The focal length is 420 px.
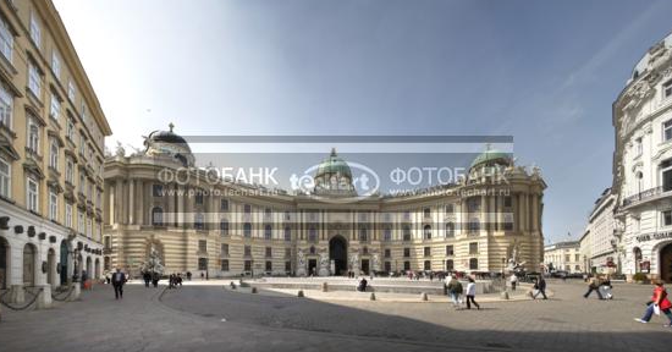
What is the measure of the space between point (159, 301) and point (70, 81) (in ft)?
73.0

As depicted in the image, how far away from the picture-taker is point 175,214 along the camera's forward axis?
66706mm

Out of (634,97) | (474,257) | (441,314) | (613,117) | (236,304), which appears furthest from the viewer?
(474,257)

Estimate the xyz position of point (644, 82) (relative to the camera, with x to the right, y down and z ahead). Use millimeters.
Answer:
(32192, -9744, 44495)

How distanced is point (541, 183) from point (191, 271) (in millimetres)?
64429

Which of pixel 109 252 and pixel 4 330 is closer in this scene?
pixel 4 330

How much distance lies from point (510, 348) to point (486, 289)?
78.7 feet

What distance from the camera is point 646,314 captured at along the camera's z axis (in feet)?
51.5

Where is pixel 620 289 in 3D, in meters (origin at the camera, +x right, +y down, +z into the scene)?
(24.80, 9.87, 36.94)

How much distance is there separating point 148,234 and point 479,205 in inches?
2266

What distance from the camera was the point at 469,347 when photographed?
11.0 metres

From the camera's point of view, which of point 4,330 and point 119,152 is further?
point 119,152

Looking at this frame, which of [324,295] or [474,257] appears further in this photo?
[474,257]

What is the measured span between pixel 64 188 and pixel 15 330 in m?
22.6

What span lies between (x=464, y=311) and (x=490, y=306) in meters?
3.07

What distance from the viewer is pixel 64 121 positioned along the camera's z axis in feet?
108

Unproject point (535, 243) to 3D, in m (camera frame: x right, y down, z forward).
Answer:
(35.52, 12.08, 75.29)

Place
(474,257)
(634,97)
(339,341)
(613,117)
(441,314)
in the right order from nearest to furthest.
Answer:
(339,341)
(441,314)
(634,97)
(613,117)
(474,257)

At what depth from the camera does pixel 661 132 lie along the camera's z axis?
42.2m

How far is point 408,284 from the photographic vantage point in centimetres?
4052

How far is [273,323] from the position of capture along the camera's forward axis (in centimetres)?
1619

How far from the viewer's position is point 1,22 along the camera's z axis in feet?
71.1

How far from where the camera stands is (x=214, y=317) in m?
17.7
